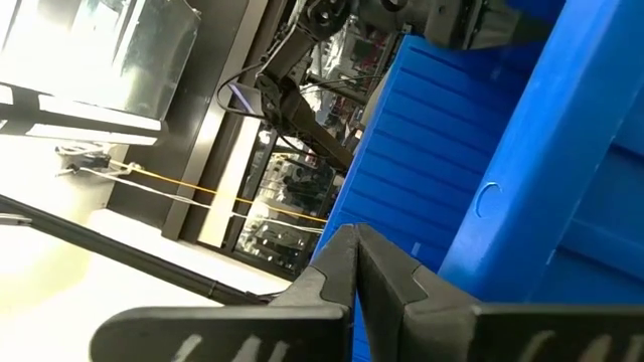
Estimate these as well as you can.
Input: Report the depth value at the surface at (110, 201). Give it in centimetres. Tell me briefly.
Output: The surface at (110, 201) sits 372.1 centimetres from the camera.
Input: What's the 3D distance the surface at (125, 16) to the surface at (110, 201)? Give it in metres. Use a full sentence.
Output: The direct distance between the surface at (125, 16) and the surface at (110, 201) works out to 2.137 metres.
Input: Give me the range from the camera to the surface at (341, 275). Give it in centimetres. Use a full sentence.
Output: From where the picture was taken, the surface at (341, 275) is about 7.0 centimetres away.
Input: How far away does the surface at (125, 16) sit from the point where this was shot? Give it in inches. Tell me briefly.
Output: The surface at (125, 16) is at a depth of 100.2 inches.
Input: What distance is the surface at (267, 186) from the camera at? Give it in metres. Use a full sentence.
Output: Along the camera's viewing axis, the surface at (267, 186) is 3.639 metres out.
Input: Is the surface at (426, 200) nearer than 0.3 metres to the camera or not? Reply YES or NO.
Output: NO
